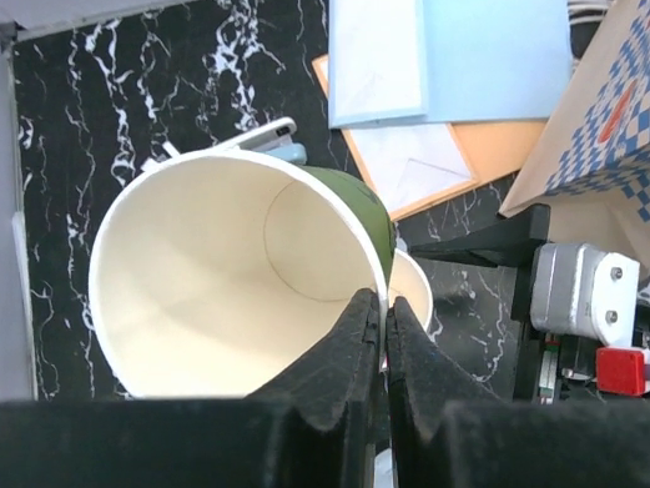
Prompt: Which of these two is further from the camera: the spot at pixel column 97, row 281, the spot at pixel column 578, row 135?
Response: the spot at pixel column 578, row 135

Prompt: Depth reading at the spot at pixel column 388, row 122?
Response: 0.570 m

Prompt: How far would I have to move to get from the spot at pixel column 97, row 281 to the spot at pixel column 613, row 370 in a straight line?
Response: 0.200 m

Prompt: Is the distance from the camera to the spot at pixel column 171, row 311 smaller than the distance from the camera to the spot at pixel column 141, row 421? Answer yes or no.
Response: no

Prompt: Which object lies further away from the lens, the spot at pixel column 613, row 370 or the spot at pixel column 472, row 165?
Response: the spot at pixel column 472, row 165

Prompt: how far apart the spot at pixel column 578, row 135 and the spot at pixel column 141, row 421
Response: 0.462 m

